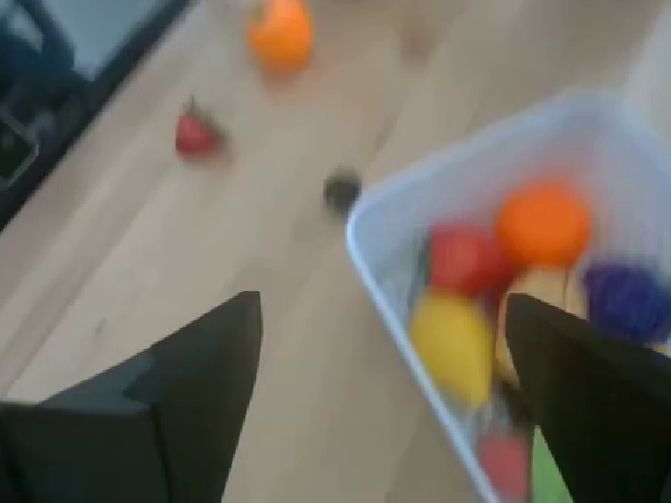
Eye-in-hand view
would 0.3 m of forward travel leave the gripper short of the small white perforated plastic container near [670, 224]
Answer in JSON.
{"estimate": false}
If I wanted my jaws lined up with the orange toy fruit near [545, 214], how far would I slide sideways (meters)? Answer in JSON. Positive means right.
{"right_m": 0.103}
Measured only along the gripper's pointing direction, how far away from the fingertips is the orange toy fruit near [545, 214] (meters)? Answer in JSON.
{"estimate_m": 0.142}
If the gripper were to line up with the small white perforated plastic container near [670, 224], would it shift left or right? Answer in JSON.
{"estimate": "right"}
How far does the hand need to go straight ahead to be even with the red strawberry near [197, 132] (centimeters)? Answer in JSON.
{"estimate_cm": 23.6}
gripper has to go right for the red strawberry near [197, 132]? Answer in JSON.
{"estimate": false}
